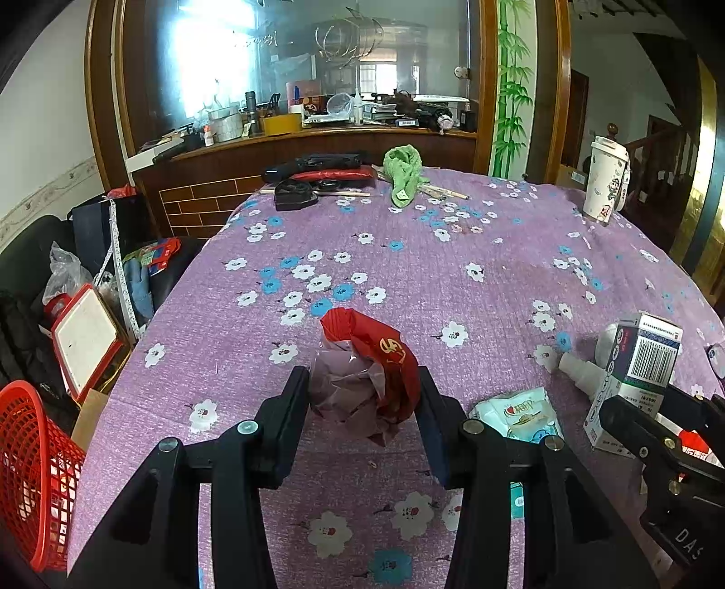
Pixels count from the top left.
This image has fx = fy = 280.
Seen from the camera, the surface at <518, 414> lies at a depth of 13.6 centimetres.
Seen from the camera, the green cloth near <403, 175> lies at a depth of 43.1 centimetres.
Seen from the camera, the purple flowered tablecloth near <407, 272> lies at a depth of 27.4 centimetres.
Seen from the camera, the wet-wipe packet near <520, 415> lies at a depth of 13.5 centimetres.
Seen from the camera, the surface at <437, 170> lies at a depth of 56.2 centimetres.
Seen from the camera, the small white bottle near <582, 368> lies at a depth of 15.3 centimetres.
